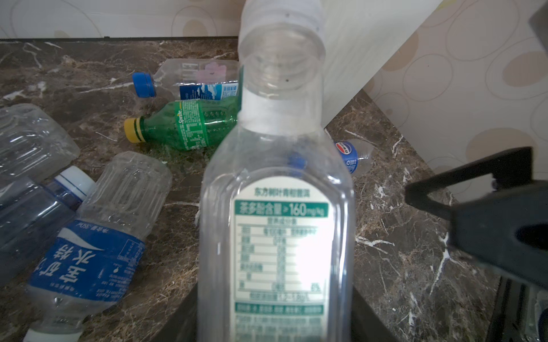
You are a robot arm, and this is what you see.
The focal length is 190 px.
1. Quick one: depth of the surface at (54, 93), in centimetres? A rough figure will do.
about 25 centimetres
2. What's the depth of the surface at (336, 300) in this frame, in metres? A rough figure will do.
about 0.06 metres
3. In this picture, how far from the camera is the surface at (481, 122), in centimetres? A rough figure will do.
about 44 centimetres
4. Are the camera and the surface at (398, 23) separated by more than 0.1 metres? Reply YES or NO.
YES
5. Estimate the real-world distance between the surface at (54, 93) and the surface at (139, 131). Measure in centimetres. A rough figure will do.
about 13 centimetres
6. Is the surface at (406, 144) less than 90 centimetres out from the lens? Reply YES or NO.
YES
